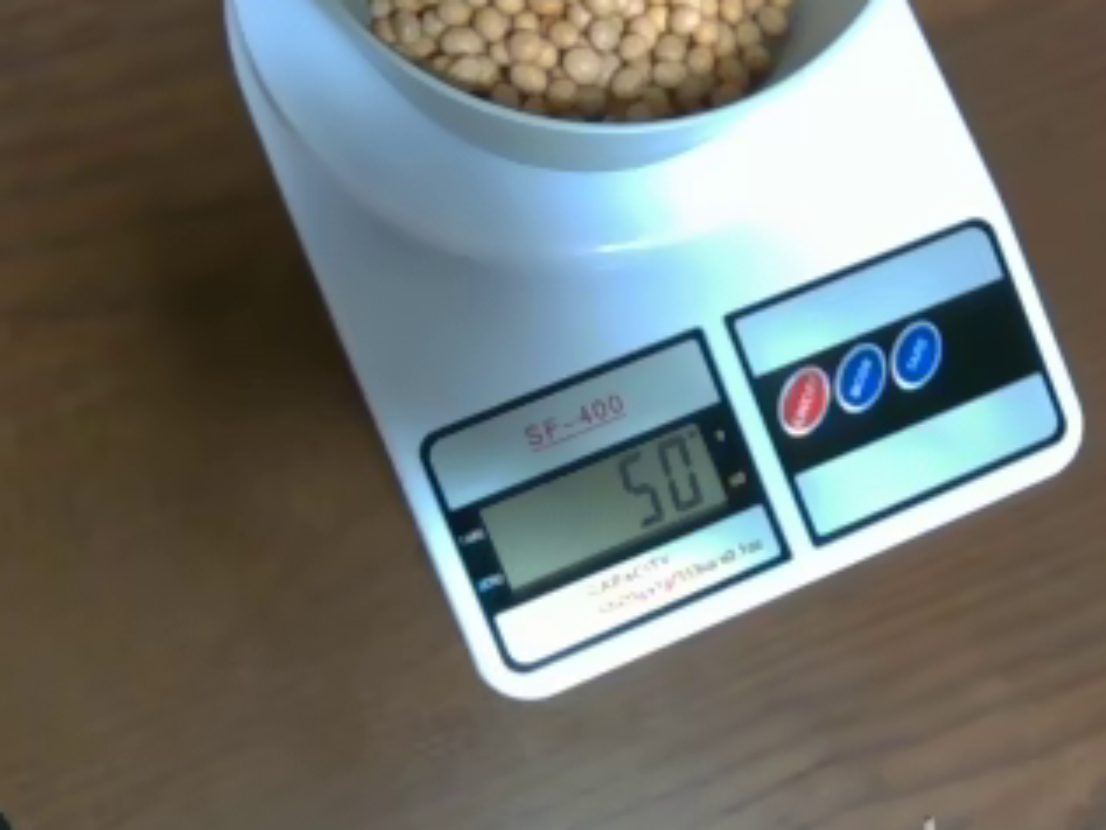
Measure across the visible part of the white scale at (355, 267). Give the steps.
Physical size ≈ 15.1 cm
Edge pixels: (326, 300), (962, 116)
Size in the image = √((962 − 326)² + (300 − 116)²) = 662 px
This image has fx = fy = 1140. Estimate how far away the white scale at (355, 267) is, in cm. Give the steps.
Depth = focal length × physical size ÷ size in the image = 1140 × 15.1 ÷ 662 = 26.0 cm
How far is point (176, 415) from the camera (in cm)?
26.1
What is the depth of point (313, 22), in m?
0.232
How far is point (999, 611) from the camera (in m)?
0.273
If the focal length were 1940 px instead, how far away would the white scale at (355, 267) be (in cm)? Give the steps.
Depth = focal length × physical size ÷ size in the image = 1940 × 15.1 ÷ 662 = 44.3 cm
